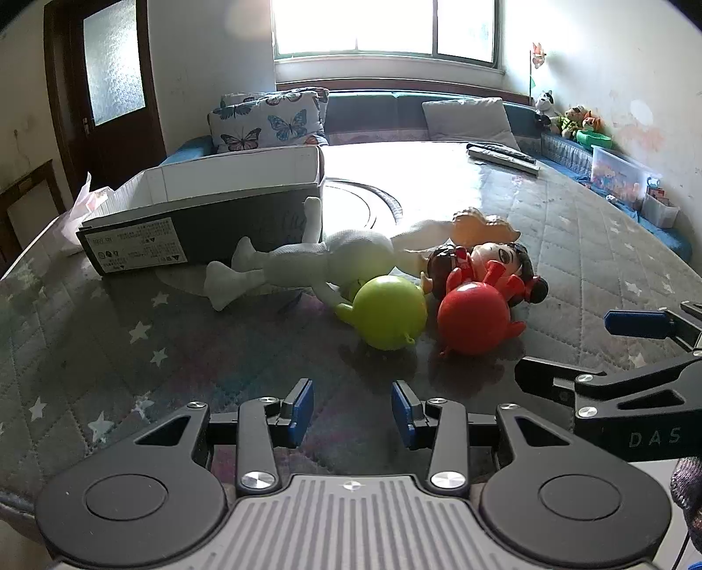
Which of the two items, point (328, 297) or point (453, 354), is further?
point (328, 297)

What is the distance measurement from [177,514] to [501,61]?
343.9cm

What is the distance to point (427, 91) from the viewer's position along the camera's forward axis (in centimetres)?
191.9

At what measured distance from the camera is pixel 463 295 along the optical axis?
0.642 ft

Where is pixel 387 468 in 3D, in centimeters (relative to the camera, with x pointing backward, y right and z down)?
(-16.0, 1.8, 8.6)

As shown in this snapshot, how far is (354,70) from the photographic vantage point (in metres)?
2.070

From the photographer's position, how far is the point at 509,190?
0.458m

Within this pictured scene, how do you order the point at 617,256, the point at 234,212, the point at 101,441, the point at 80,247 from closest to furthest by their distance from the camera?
the point at 101,441 < the point at 234,212 < the point at 617,256 < the point at 80,247

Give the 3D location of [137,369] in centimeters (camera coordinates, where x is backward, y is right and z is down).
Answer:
(-21.0, -16.8, 4.8)

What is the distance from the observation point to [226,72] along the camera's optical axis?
1.477 m

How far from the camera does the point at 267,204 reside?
278 mm

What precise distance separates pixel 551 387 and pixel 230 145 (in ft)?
5.822

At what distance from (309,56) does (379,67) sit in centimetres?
55.8

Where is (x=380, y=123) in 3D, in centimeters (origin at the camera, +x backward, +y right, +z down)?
(-178.2, 16.2, -113.9)

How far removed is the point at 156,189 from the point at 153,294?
23.9 cm

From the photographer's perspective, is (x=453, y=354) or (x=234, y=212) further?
(x=234, y=212)

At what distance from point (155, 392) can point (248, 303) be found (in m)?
0.107

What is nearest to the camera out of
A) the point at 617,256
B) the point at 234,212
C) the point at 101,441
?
the point at 101,441

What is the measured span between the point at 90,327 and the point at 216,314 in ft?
0.482

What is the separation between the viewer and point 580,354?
0.684 feet

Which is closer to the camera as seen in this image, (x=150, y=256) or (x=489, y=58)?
(x=150, y=256)

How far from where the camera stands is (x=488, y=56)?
2.194 meters

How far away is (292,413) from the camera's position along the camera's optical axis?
10.9 cm
